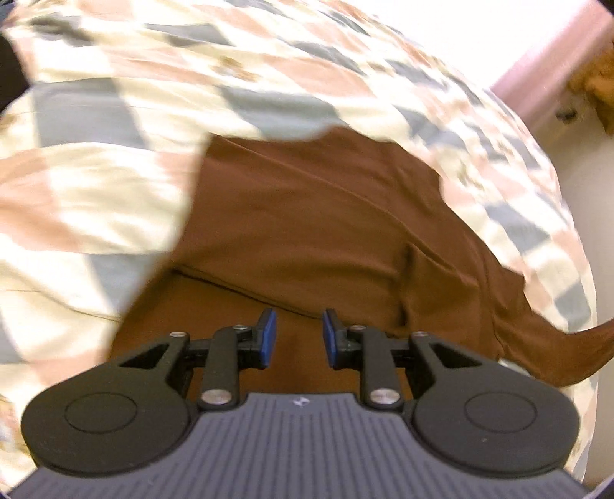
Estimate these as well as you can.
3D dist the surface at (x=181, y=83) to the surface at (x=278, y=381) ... 36.0 centimetres.
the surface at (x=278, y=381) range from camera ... 19.6 centimetres.
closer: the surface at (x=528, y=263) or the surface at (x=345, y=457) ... The surface at (x=345, y=457).
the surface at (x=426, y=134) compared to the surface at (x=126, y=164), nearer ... The surface at (x=126, y=164).
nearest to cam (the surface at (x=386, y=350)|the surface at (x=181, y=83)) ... The surface at (x=386, y=350).
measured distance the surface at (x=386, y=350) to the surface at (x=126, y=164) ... 27.8 centimetres.
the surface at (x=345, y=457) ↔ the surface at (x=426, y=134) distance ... 49.7 centimetres.
